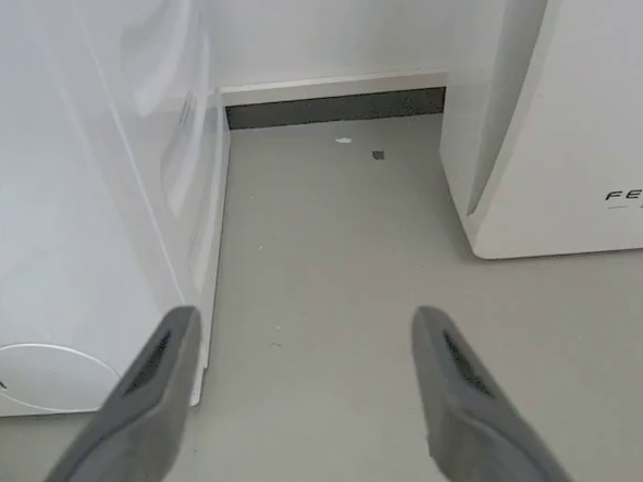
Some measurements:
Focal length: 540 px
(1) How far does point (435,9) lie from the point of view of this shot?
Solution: ~77.3 centimeters
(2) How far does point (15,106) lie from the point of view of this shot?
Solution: ~26.8 centimeters
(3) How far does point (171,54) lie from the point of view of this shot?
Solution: ~50.8 centimeters
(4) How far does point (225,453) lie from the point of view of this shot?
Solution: ~48.3 centimeters
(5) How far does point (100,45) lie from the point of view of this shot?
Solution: ~31.8 centimeters
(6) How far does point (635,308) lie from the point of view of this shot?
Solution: ~58.7 centimeters
